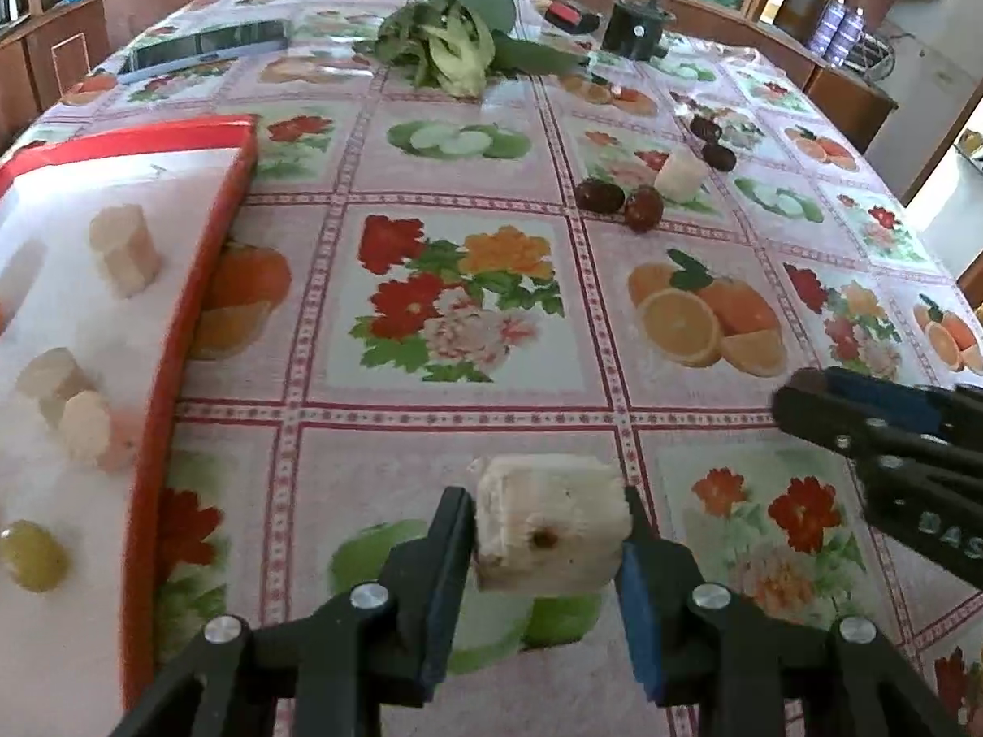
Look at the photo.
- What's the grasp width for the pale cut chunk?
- About 33 millimeters
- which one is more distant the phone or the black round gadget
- The black round gadget
